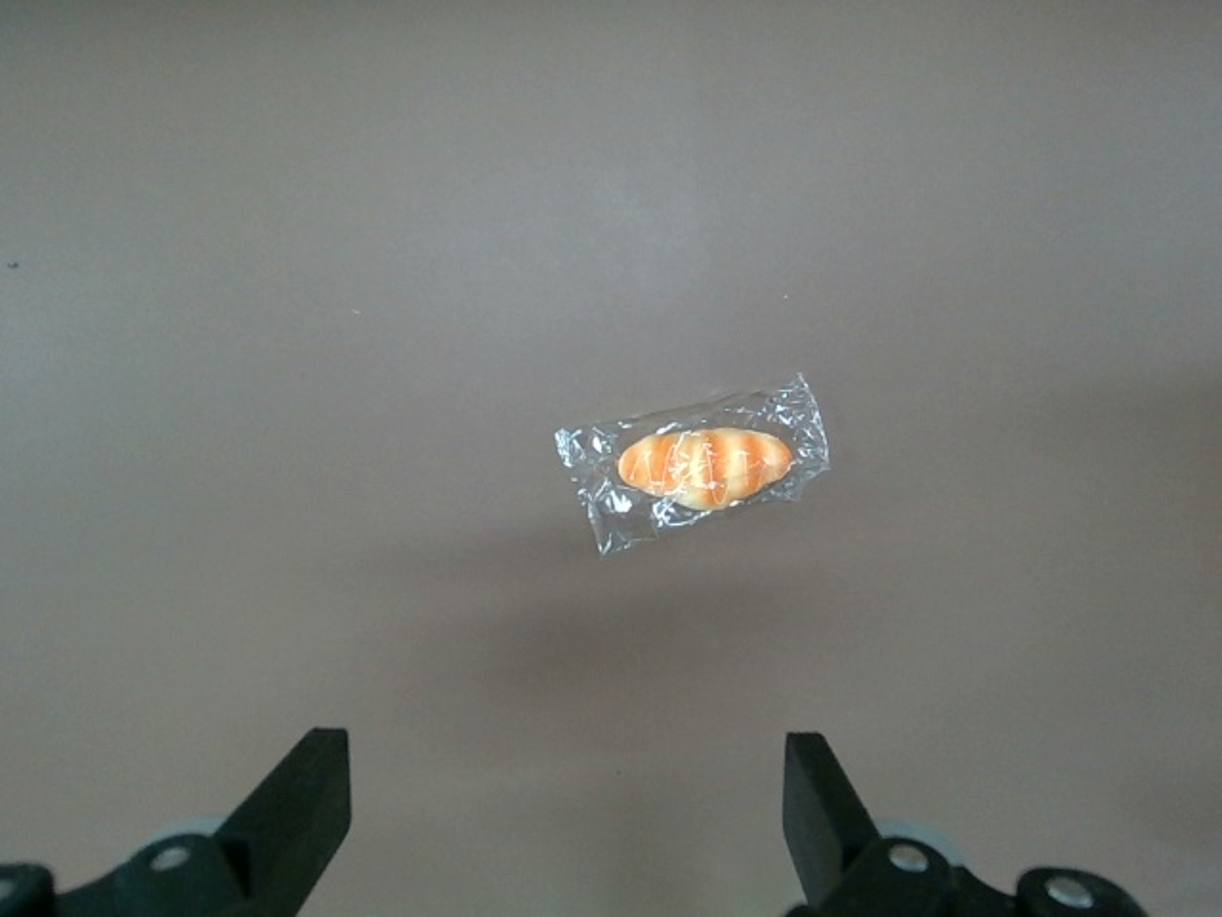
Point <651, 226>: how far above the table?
About 0 mm
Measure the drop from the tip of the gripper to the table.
About 435 mm
